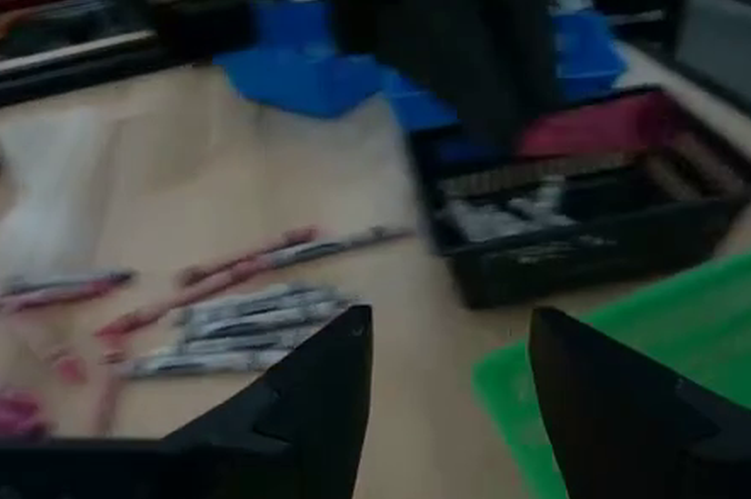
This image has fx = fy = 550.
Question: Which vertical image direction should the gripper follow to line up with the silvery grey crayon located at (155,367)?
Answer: down

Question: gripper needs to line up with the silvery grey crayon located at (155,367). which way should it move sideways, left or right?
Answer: left

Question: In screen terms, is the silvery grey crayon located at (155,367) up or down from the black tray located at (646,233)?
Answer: down

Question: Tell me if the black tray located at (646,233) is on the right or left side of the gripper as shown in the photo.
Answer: right

